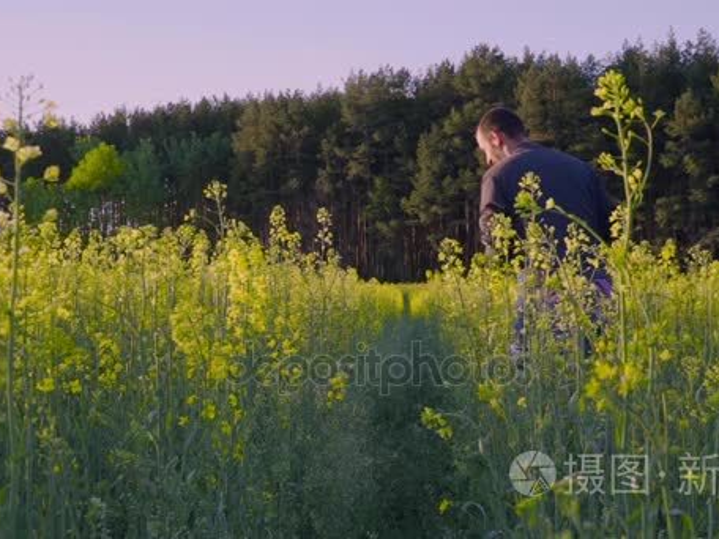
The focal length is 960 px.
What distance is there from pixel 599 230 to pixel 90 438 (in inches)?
127

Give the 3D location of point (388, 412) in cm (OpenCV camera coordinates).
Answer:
(25, 120, 810)

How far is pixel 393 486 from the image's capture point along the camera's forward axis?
5669mm

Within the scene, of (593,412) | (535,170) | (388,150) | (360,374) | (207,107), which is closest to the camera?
(593,412)

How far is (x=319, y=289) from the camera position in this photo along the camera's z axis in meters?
9.93

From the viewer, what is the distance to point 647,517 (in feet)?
7.09

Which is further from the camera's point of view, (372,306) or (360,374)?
(372,306)

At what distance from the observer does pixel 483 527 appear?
458cm

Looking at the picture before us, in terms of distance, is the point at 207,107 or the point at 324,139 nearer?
the point at 324,139

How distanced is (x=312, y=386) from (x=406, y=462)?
76cm

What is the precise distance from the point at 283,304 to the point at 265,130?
3696 centimetres

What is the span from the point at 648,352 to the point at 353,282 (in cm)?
1304

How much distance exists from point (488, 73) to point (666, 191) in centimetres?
883

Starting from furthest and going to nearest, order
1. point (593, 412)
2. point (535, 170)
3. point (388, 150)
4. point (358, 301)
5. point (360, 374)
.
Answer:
point (388, 150)
point (358, 301)
point (360, 374)
point (535, 170)
point (593, 412)

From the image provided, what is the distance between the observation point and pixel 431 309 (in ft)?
54.2

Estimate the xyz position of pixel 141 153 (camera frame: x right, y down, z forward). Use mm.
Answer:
(-10587, -5621, 46750)

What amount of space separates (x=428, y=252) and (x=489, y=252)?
109 feet

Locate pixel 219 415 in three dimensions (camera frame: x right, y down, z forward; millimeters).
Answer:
(-558, 584, 3854)

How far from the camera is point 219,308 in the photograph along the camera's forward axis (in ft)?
14.7

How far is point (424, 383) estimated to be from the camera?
29.4 feet

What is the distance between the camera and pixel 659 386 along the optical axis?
8.15 ft

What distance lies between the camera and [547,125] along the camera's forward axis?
32.9 m

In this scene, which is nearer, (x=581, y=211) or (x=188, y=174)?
(x=581, y=211)
